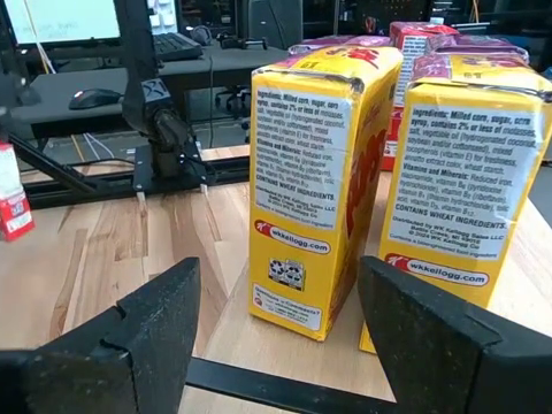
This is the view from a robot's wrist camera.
<question>Of the surface at (35, 263) and the yellow boxes at (316, 183), which has the smaller depth?</question>
<answer>The yellow boxes at (316, 183)</answer>
<question>How far would I have to move to get from the yellow boxes at (316, 183) to the surface at (223, 120) in a straight line in cm? A rough figure will do.</question>
<answer>~367 centimetres</answer>
<question>Is the distance from the camera to the surface at (223, 120) greater than the distance to the surface at (316, 250)? Yes or no?</question>
<answer>Yes</answer>
